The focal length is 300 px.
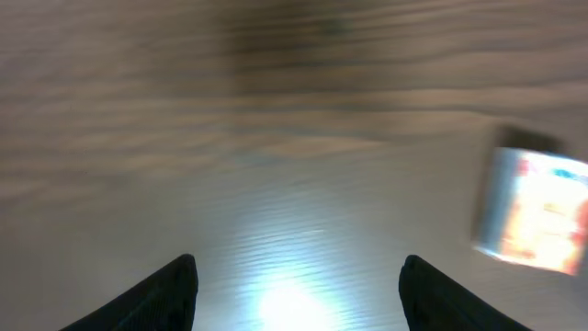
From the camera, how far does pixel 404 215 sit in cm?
21.2

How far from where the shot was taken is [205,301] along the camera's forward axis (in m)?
0.209

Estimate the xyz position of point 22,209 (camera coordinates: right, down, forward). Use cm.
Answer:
(-18.2, 2.9, 19.6)

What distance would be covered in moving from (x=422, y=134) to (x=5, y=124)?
27.5 cm

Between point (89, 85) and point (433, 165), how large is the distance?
0.236 meters

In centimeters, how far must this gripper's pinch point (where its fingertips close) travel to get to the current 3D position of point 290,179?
11.2

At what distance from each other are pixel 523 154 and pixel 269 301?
0.195 m

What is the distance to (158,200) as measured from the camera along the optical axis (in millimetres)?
200

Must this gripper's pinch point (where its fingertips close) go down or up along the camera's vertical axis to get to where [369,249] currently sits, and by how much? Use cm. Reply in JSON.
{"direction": "down", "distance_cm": 2.6}

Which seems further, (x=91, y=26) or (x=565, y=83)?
(x=565, y=83)

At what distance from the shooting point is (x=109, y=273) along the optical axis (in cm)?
20.3

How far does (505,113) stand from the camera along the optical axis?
20.9 centimetres

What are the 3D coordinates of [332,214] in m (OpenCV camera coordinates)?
(0.025, 0.034, 0.209)

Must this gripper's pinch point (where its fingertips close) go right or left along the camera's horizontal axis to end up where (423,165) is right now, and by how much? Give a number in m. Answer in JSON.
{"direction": "right", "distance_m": 0.090}

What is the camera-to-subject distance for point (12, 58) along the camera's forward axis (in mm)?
186

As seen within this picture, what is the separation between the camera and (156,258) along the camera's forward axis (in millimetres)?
204

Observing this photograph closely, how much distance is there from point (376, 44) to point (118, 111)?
0.176m

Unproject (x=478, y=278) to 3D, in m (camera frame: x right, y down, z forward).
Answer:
(0.135, 0.083, 0.220)

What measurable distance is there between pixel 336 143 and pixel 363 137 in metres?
0.019

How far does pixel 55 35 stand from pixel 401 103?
22.8 cm

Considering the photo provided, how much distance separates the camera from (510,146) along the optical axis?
0.212 m

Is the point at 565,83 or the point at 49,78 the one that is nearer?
the point at 49,78

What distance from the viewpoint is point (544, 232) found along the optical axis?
191 millimetres

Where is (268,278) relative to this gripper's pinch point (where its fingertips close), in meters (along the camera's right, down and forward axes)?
(-0.019, 0.045, 0.115)
